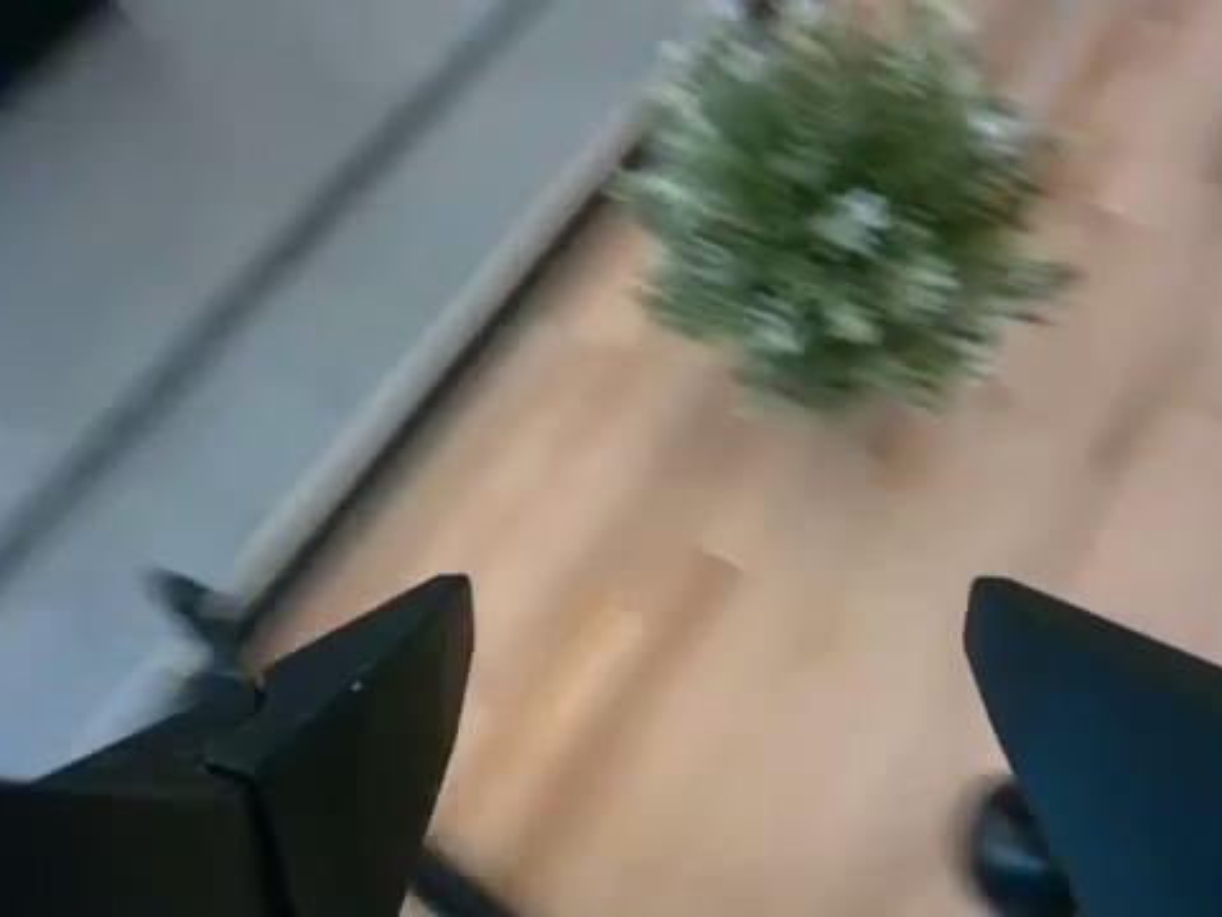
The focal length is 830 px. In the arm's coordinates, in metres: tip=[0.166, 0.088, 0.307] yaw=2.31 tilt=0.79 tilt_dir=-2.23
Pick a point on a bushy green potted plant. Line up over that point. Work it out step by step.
Bushy green potted plant: at (831, 189)
Spot straight below the gripper: (792, 781)
Error right in the picture ≈ 0.037 m
Error up in the picture ≈ 0.218 m
Picture right, in the arm's axes = (cos(yaw), sin(yaw)) = (cos(2.31), sin(2.31)) = (-0.674, 0.739)
Picture up, in the arm's axes = (-sin(yaw), cos(yaw)) = (-0.739, -0.674)
Move = error right · picture right + error up · picture up = 0.037 · (-0.674, 0.739) + 0.218 · (-0.739, -0.674) = (-0.186, -0.120) m
New position = tip + move = (0.166, 0.088) + (-0.186, -0.120) = (-0.020, -0.032) m
Length of the move = √((-0.186)² + (-0.120)²) = 0.221 m
Lined up before moving (within 0.02 m)? 0.221 ≥ 0.02, so no
